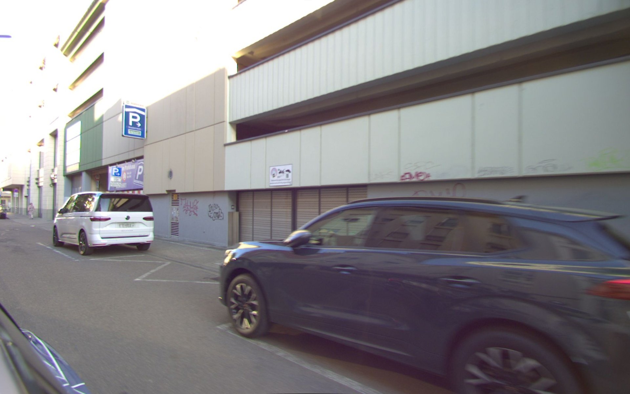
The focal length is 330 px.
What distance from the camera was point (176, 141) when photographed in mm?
14212

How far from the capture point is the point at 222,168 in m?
11.7

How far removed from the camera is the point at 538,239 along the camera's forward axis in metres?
2.13

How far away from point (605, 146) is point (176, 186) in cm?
1369

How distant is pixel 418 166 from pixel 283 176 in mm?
4063

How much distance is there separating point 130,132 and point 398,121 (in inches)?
544

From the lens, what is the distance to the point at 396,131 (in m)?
7.11

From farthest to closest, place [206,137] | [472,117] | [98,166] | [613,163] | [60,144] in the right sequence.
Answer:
[60,144] → [98,166] → [206,137] → [472,117] → [613,163]

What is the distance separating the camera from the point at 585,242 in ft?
6.58

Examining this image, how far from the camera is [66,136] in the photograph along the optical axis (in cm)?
2884

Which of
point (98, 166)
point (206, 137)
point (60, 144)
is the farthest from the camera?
point (60, 144)

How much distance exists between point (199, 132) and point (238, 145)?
271cm

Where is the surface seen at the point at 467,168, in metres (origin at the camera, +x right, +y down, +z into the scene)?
(2.95, -0.50, 6.12)

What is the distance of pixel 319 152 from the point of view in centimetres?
862

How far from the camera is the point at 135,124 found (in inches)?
630

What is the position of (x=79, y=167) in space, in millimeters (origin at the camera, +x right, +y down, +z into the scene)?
(-17911, -2151, 25430)

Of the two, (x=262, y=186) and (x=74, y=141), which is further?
(x=74, y=141)

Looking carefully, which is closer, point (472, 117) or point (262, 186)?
point (472, 117)

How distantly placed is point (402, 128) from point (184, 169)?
9828mm

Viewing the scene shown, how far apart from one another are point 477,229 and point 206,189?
11.3 meters

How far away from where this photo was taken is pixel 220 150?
11.8m

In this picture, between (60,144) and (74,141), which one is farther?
(60,144)

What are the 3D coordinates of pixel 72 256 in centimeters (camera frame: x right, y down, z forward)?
(-710, 176, 976)
